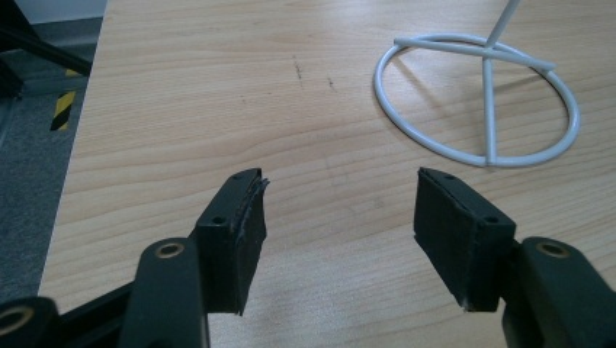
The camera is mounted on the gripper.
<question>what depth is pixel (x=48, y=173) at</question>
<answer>roughly 940 mm</answer>
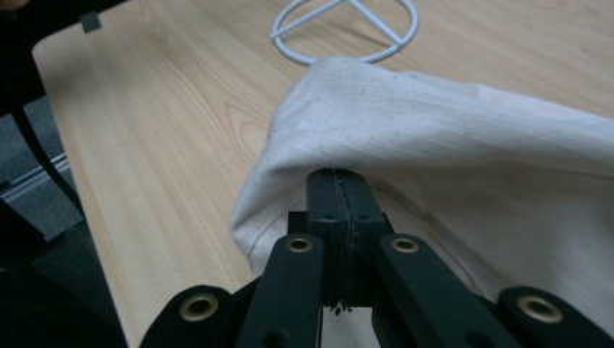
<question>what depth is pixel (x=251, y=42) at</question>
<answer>roughly 307 mm</answer>
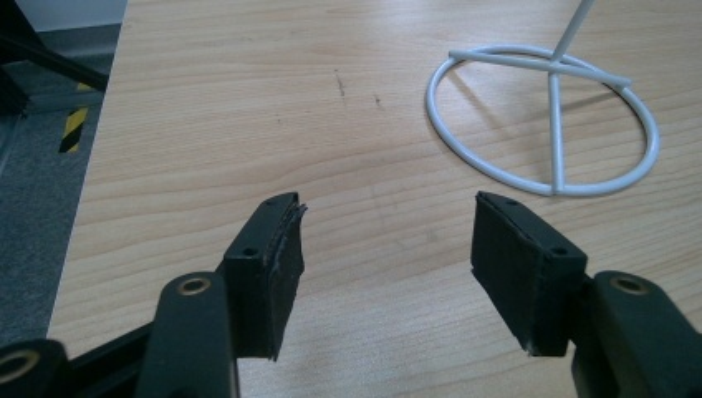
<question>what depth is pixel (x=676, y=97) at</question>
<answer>roughly 237 mm</answer>
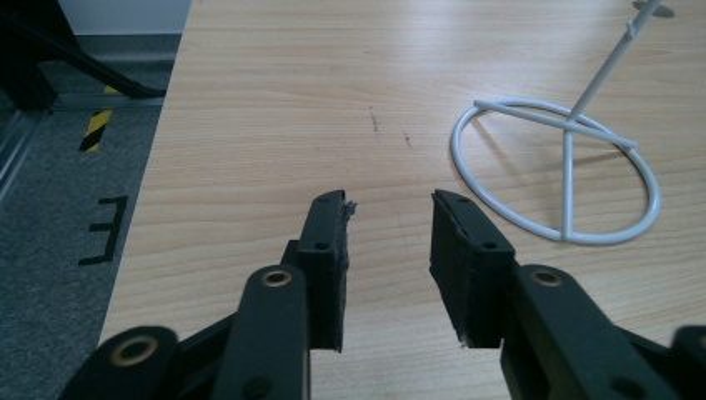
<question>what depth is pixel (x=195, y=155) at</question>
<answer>roughly 232 mm</answer>
